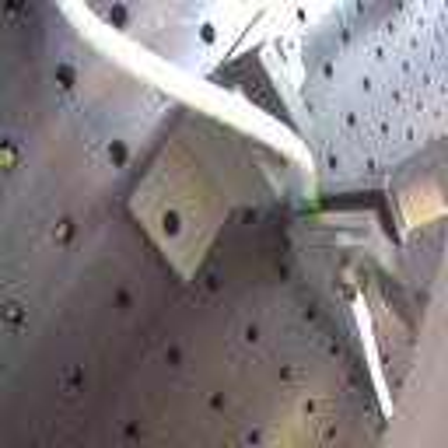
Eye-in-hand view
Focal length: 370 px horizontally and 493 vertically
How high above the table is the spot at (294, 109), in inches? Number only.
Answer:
1.1
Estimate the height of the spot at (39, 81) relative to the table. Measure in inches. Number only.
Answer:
0.0
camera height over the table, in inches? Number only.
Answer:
4.4
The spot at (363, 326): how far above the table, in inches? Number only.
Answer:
0.6
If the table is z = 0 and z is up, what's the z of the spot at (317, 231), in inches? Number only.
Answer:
1.1
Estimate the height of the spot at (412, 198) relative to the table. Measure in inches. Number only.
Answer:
2.3
